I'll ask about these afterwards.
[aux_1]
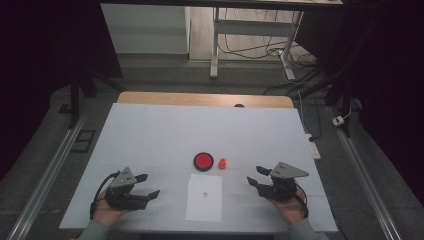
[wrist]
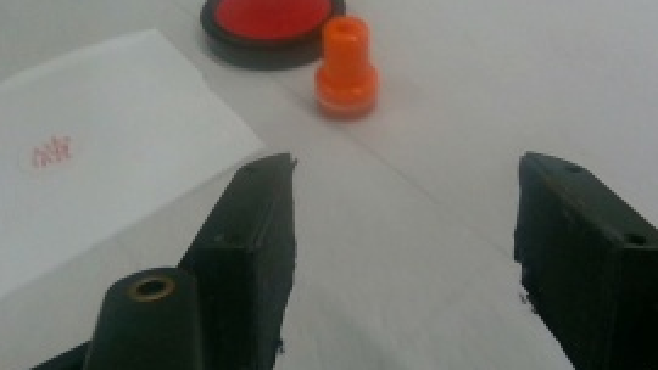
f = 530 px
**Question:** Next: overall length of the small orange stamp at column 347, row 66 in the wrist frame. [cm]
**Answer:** 4

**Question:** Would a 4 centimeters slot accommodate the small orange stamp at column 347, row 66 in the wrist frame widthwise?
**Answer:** Yes.

